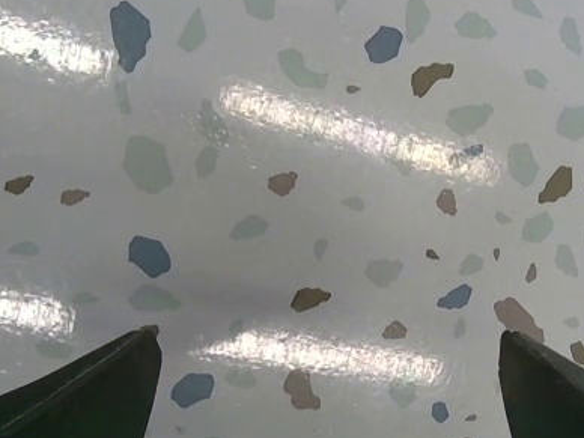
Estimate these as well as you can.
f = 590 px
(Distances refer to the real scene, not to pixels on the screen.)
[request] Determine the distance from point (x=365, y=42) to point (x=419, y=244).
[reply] 3 inches
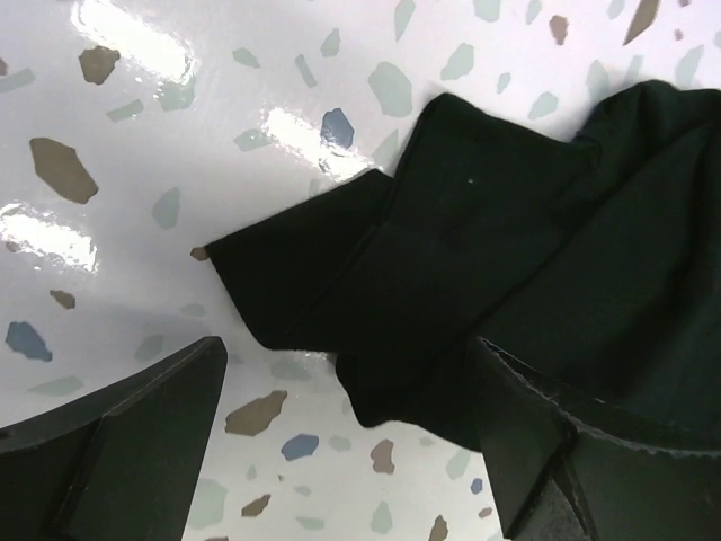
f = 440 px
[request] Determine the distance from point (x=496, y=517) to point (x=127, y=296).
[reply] 8 inches
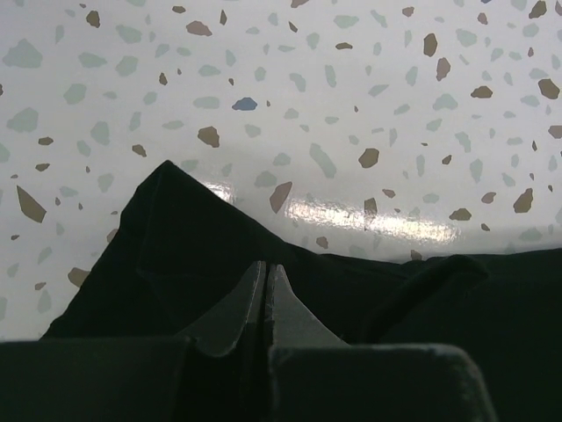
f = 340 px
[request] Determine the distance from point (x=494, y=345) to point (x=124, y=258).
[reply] 12 inches
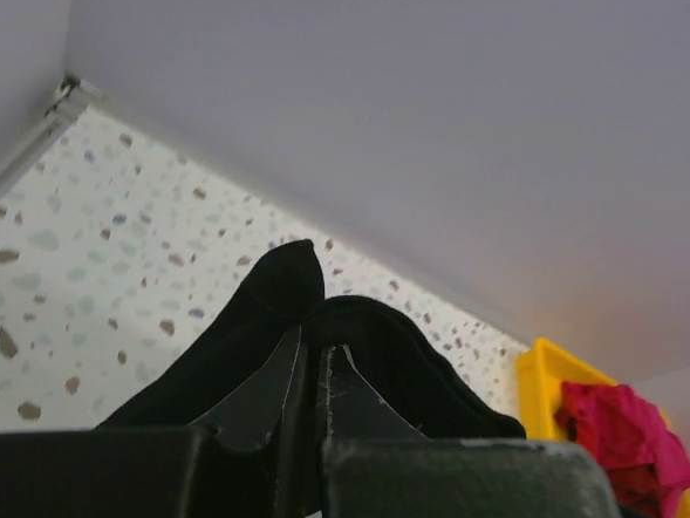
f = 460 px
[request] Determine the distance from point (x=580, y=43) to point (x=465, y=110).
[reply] 5 inches
